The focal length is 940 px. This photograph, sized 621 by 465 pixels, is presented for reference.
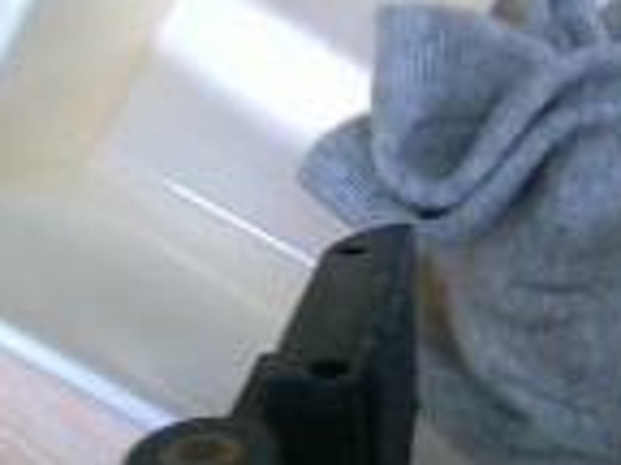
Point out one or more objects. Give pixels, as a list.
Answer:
- sock (571,195)

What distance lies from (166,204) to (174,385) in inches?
2.88

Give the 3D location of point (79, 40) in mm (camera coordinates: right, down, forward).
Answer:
(-36, -31, 164)

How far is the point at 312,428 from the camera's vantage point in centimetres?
7.4

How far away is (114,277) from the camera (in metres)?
0.146

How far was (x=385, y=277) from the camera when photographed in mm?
90

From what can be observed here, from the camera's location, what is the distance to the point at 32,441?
7.88 inches

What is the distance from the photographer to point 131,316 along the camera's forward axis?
13.4 cm

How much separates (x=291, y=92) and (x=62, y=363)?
86 millimetres

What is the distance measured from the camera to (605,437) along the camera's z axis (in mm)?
127

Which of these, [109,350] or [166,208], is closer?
[109,350]

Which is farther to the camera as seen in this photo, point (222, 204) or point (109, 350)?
point (222, 204)

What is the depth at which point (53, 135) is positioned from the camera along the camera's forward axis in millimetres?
173

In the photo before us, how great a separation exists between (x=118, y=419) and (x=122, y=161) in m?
0.051

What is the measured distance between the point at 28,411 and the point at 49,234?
6.5cm

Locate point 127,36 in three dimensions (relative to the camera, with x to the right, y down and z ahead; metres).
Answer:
(-0.032, -0.035, 0.179)

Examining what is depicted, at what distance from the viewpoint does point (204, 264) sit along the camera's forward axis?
175mm
